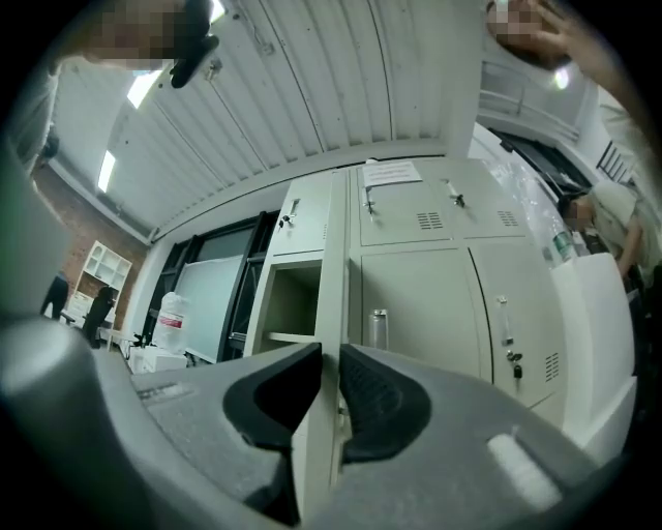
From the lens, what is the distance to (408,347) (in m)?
0.289

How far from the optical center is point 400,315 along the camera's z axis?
0.323 m

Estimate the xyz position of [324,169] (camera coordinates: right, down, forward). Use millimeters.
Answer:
(-74, -998, 1456)

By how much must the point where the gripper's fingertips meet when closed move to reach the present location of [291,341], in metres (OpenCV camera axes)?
(-0.109, 0.163, 0.312)

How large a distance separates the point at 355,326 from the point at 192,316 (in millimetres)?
2265

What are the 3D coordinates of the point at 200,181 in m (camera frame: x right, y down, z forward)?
(-1.909, -1.232, 1.709)

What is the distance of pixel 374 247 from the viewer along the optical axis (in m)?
0.417

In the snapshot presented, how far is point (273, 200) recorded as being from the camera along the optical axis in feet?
5.756

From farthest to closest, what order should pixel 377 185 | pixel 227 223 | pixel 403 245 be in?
1. pixel 227 223
2. pixel 377 185
3. pixel 403 245

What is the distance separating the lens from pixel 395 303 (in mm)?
337

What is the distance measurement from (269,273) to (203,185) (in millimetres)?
2468

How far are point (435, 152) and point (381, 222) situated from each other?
1.468 metres

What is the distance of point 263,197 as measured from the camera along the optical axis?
1.709m

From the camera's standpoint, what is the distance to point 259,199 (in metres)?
1.734

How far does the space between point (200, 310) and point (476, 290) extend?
2407 mm

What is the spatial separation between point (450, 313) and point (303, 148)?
6.220 feet

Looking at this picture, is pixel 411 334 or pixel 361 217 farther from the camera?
pixel 361 217

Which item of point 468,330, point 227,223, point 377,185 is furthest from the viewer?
point 227,223

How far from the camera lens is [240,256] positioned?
5.714 feet

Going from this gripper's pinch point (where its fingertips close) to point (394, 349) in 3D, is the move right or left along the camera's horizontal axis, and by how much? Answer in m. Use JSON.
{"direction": "right", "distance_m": 0.140}

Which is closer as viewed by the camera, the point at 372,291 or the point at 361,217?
the point at 372,291

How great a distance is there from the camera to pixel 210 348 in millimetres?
1282

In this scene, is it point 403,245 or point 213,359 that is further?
point 213,359

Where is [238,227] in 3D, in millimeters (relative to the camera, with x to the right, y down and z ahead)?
(-1381, -581, 2089)

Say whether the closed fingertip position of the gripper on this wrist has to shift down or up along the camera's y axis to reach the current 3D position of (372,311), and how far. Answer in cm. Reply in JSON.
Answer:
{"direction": "down", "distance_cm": 5.0}

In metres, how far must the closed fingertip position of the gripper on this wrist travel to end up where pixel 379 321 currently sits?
0.261

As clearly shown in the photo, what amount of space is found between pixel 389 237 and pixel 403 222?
0.238 ft
